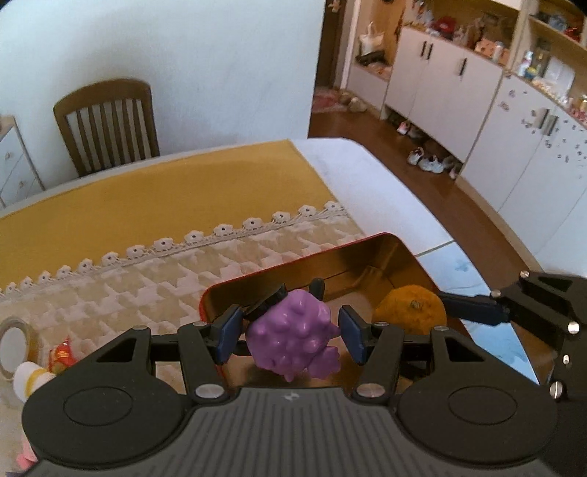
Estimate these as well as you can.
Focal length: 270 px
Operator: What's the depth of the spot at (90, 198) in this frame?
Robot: Looks like 32.1 cm.
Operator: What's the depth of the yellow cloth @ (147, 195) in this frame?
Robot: Looks like 33.2 cm.
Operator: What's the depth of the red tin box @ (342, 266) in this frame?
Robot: Looks like 25.1 cm.
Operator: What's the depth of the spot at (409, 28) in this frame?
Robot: Looks like 152.8 cm.
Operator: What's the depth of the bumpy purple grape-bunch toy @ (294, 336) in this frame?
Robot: Looks like 13.5 cm.
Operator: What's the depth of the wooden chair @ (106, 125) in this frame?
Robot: Looks like 77.5 cm.
